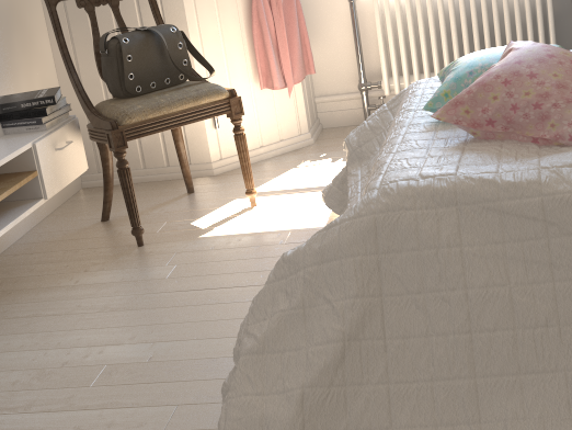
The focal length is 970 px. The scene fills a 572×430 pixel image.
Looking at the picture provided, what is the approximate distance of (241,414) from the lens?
5.91 ft

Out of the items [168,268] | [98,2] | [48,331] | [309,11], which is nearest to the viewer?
[48,331]

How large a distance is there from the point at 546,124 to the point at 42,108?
6.24 feet

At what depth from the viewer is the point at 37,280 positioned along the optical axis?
10.6 feet

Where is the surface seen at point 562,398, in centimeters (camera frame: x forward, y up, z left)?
(174, -33, -50)

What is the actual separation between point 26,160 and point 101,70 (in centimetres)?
60

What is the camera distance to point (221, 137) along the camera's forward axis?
414 cm

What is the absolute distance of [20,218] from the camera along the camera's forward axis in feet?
10.1

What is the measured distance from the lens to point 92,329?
2774mm

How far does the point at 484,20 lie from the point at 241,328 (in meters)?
2.63

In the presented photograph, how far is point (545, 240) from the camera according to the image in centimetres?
180

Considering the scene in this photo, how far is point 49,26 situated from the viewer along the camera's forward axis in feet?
13.3

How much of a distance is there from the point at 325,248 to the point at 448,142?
0.46m

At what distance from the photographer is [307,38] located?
4.27m

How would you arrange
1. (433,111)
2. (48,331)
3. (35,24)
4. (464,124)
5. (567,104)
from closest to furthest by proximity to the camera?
(567,104) < (464,124) < (433,111) < (48,331) < (35,24)

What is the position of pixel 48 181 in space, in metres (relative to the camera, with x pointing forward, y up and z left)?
(3.25, 0.11, 0.79)

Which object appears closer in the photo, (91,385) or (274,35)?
(91,385)

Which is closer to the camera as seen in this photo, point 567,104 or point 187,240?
point 567,104

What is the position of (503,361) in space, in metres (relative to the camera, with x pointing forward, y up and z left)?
(1.79, -0.27, -0.40)

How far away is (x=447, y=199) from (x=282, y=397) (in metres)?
0.49

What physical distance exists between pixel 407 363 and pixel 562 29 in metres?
2.91

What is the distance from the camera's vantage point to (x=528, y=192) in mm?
1813
